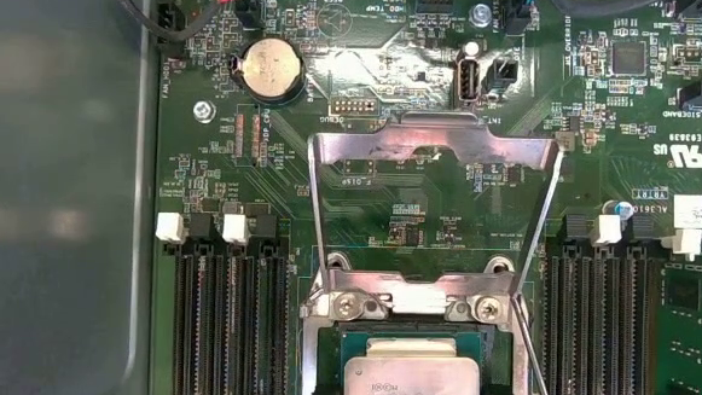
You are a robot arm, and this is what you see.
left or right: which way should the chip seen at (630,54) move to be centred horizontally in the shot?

left

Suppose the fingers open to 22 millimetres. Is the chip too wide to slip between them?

Nope.

